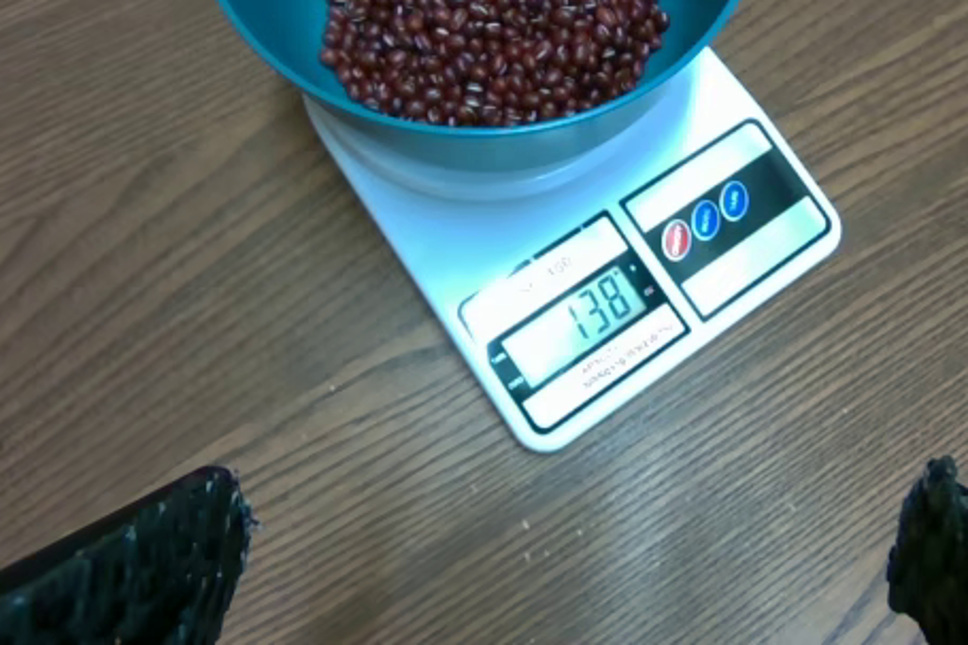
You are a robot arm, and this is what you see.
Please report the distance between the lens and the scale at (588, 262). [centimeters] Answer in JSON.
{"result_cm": 25.7}
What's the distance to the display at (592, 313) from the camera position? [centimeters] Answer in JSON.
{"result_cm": 25.4}
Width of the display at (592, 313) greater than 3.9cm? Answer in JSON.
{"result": false}
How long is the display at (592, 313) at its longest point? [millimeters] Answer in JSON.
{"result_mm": 51}
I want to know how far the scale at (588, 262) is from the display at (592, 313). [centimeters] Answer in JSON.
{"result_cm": 1.9}
